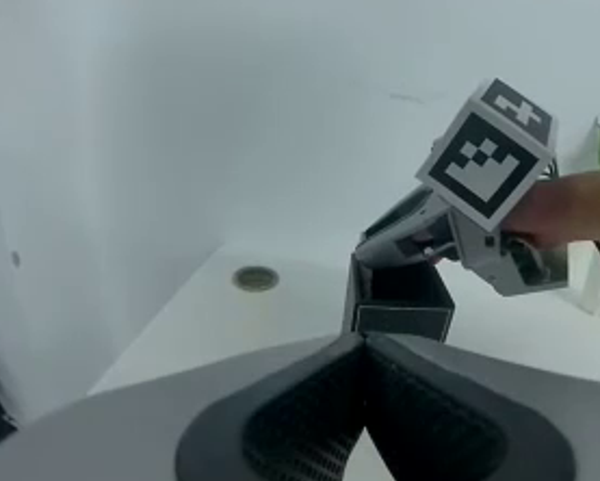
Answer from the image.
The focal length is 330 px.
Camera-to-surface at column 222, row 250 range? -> ~22.6 in
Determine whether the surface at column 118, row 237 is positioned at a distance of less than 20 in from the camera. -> no
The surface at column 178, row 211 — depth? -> ~23.3 in
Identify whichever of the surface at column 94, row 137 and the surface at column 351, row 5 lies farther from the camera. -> the surface at column 94, row 137
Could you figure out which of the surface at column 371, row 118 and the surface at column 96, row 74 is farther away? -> the surface at column 96, row 74
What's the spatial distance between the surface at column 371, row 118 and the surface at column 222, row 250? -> ~13.1 in
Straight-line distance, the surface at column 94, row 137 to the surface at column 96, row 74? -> ~4.6 in
